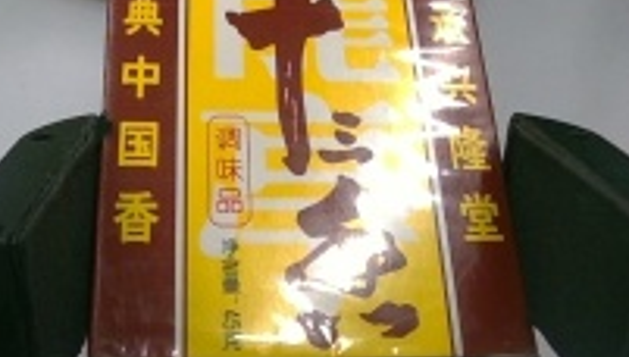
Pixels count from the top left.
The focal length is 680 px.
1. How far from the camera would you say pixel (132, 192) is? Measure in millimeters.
approx. 84 mm
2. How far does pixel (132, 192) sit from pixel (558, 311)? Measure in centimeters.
approx. 5.5 cm
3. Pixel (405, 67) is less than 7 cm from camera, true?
no
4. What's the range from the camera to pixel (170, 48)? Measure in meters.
approx. 0.093 m
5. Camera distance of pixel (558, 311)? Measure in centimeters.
approx. 8.5 cm
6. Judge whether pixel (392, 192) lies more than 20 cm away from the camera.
no
